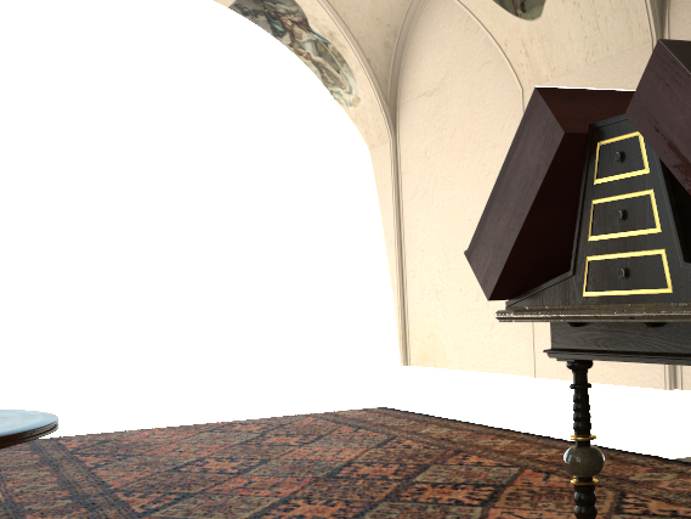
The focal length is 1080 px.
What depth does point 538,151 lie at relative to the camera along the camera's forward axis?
379 centimetres

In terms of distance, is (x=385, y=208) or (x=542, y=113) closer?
(x=542, y=113)

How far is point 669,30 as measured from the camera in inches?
502

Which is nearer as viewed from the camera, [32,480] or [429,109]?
[32,480]

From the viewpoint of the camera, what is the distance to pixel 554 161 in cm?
371

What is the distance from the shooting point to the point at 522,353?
52.7 ft

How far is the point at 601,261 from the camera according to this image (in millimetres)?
3608

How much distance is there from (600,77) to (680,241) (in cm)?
1119

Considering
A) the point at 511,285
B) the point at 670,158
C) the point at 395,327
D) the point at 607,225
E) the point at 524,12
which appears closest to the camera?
the point at 670,158

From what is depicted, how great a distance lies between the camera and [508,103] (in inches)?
643

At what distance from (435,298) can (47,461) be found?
10557 millimetres

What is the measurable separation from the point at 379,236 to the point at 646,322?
17400 mm

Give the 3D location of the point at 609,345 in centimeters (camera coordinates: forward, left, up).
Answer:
(378, -94, -31)

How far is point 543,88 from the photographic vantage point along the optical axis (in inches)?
150

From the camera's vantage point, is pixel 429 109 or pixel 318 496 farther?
pixel 429 109

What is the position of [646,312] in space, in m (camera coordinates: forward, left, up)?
(3.32, -0.94, -0.17)

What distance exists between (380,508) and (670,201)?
3496 mm

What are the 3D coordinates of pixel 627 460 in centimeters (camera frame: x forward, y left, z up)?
(751, -201, -143)

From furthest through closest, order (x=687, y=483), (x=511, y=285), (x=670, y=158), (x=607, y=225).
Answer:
1. (x=687, y=483)
2. (x=511, y=285)
3. (x=607, y=225)
4. (x=670, y=158)

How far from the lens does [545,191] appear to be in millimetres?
3812

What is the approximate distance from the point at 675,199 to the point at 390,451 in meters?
5.64

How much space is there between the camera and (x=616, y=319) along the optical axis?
3488 millimetres

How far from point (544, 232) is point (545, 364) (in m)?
11.6
